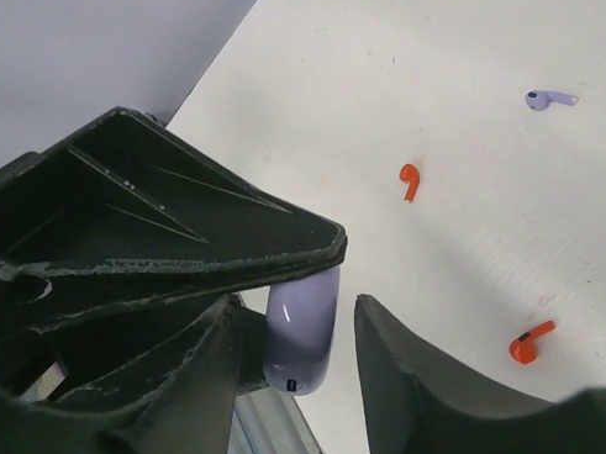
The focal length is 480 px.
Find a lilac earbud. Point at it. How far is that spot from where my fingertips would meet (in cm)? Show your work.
Where the fingertips would meet: pixel (298, 303), depth ≈ 14.9 cm
Lilac earbud: pixel (303, 305), depth ≈ 13.2 cm
Ahead = object depth - fingertip depth = 13.2 - 14.9 = -1.7 cm
Right of the fingertips ≈ 0.1 cm
Down from the fingertips ≈ -0.1 cm
Straight-line distance = √(ahead² + right² + down²) = √((-1.7)² + 0.1² + (-0.1)²) = 1.7 cm
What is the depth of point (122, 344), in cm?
17.2
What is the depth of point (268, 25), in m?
0.612
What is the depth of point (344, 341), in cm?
39.7
